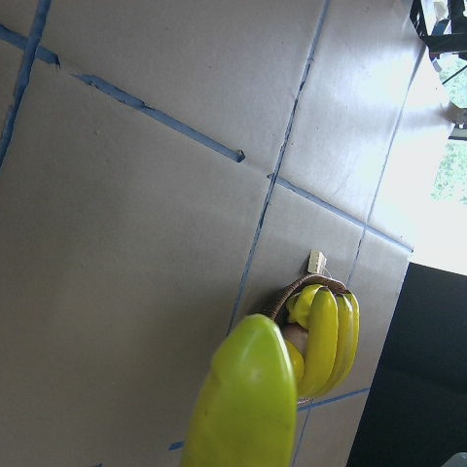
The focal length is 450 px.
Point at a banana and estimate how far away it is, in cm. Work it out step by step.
Location: (320, 355)
Endpoints: (313, 394), (329, 289)
Size in the image = √((329 - 313)² + (394 - 289)²) = 106 px
Physical size ≈ 16.0 cm
Distance = focal length × physical size / size in the image = 450 × 16.0 / 106 = 67.9 cm
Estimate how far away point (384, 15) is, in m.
0.784
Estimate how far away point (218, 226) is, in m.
0.577
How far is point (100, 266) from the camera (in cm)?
45.0
